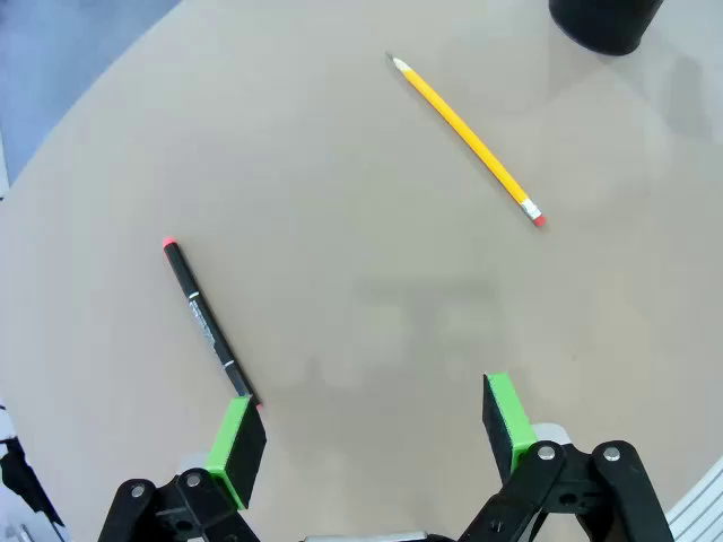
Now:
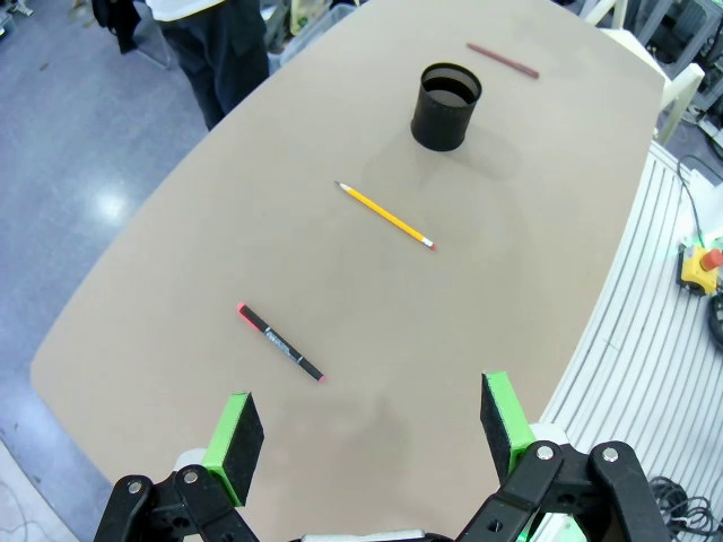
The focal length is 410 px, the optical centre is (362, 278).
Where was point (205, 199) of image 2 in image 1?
[178, 61]
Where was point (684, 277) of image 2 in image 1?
out of view
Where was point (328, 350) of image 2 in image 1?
[282, 363]
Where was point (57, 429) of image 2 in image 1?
hidden
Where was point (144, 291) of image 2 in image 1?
[71, 190]
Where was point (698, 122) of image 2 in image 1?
out of view
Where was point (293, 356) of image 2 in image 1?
[218, 356]
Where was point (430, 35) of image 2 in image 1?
out of view
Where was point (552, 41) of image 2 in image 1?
out of view
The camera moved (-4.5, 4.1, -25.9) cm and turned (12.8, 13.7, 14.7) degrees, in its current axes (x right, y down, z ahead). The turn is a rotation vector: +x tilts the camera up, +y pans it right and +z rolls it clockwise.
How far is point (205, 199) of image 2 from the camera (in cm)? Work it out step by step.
Same point in image 1: (178, 61)
Lens distortion: too large to triangulate
Estimated depth: about 53.6 cm
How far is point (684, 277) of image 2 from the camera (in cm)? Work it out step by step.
Same point in image 1: out of view, so can't triangulate
Estimated depth: about 63.1 cm
